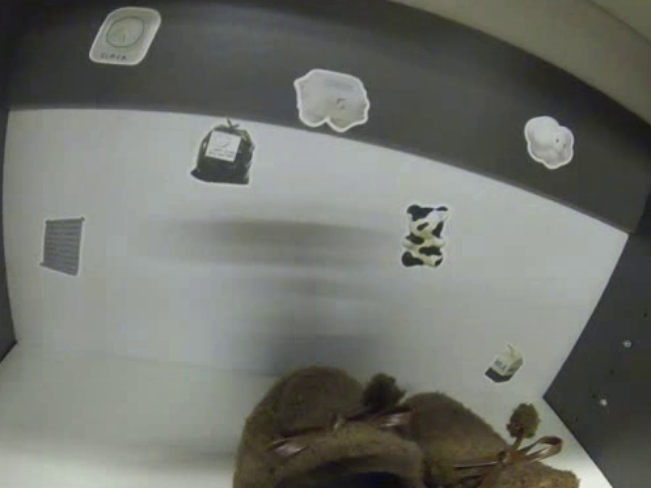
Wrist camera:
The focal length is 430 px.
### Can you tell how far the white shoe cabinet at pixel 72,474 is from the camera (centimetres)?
15.6 cm.

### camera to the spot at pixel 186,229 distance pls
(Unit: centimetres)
24.2 cm.

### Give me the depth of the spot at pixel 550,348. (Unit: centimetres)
31.8 cm.

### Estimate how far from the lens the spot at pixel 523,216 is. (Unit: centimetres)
27.2 cm.

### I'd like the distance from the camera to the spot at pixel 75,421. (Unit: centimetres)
19.3 cm.

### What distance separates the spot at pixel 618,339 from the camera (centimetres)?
27.3 cm.

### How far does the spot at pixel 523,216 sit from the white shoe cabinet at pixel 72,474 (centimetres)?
33.3 cm.

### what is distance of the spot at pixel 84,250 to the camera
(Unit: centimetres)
23.6 cm.

